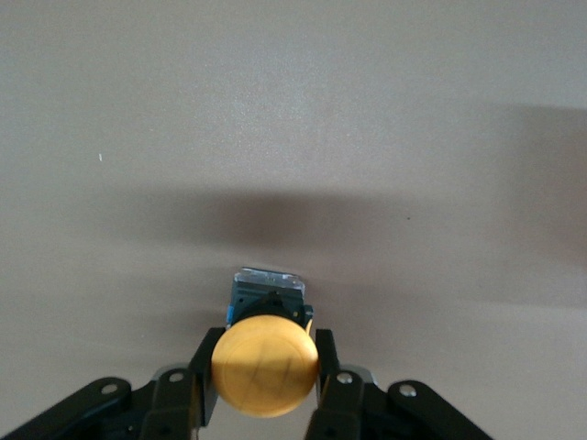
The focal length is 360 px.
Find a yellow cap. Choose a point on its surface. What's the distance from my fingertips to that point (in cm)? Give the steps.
Where the fingertips would meet: at (272, 350), depth: about 16.4 cm
Yellow cap: at (266, 357), depth: about 12.4 cm
Forward = object depth - fingertip depth = 12.4 - 16.4 = -4.0 cm
Right of the fingertips: about 0.0 cm
Down from the fingertips: about -1.2 cm
Straight-line distance = sqrt(forward^2 + right^2 + down^2) = sqrt((-4.0)^2 + 0.0^2 + (-1.2)^2) = 4.2 cm
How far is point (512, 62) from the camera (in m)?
0.186
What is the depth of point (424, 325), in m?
0.208
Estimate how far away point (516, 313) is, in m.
0.207
